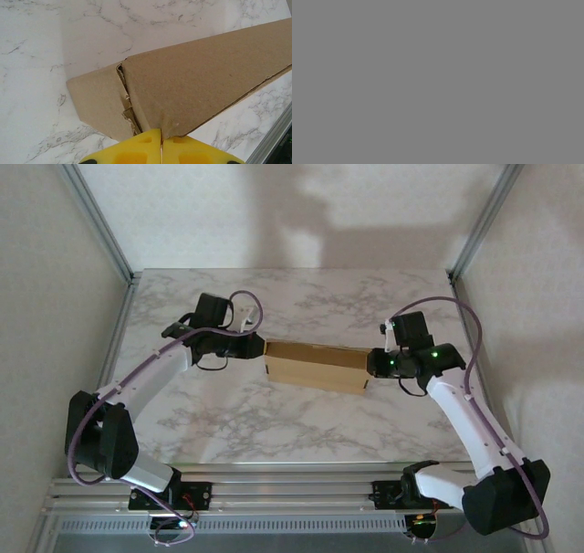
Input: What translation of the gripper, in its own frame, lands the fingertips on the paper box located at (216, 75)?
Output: Right by 30 millimeters, up by 20 millimeters and forward by 29 millimeters
